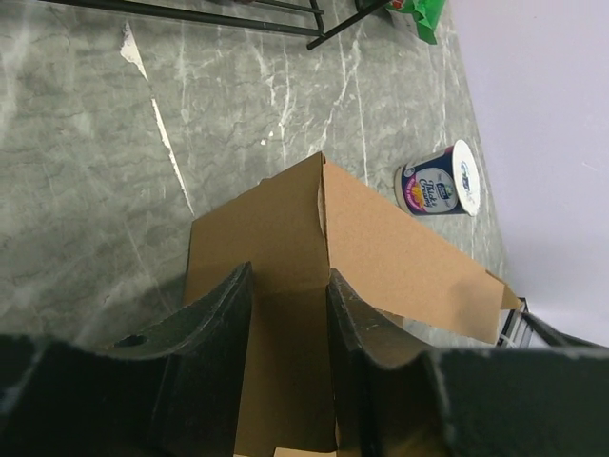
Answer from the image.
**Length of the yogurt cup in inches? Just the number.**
3.3

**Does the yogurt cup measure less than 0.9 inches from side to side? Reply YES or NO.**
NO

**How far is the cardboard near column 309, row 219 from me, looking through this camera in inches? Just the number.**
5.6

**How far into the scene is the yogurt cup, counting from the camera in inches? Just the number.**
13.4

